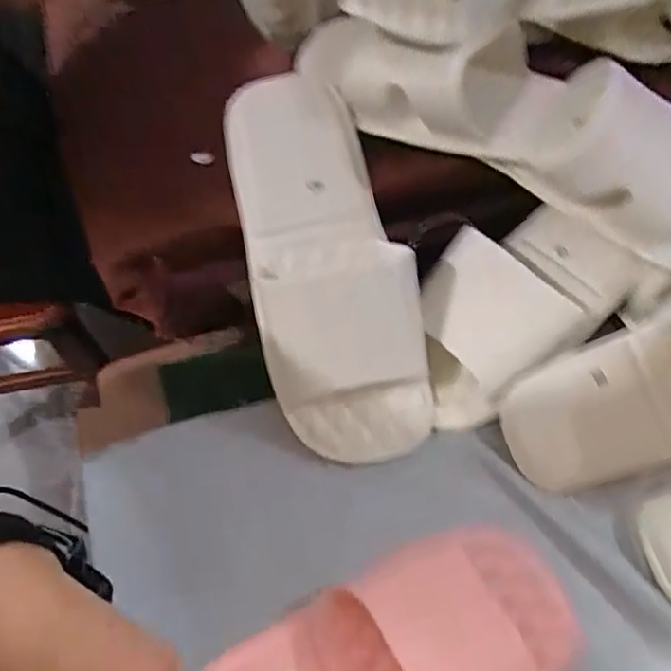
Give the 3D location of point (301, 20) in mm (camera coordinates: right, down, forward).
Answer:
(-30, -280, 544)

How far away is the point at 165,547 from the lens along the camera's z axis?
18.45 inches

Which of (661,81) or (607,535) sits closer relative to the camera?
(607,535)

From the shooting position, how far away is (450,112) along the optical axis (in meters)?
0.419

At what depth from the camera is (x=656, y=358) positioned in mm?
386

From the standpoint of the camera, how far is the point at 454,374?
0.440 metres

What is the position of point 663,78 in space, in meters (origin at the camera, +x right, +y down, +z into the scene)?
(0.252, -0.197, 0.465)

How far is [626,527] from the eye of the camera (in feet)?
1.277

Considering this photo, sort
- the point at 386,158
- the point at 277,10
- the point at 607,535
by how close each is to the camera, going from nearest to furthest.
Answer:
the point at 607,535
the point at 386,158
the point at 277,10

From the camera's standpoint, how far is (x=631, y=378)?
1.285 ft

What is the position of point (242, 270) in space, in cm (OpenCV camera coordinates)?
(-6.8, -4.7, 44.4)

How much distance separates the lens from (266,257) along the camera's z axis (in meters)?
0.409

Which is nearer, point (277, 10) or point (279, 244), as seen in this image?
point (279, 244)

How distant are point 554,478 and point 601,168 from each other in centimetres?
20.7

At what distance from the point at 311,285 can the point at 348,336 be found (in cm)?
4.1

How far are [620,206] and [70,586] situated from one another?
39.0cm

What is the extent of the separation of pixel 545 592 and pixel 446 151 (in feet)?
0.975

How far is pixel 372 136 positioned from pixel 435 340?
0.503 ft

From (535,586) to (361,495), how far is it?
152 millimetres

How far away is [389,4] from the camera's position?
41.8cm

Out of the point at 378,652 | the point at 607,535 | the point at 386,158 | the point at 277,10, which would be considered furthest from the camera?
the point at 277,10

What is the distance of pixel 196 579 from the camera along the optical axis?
1.561ft
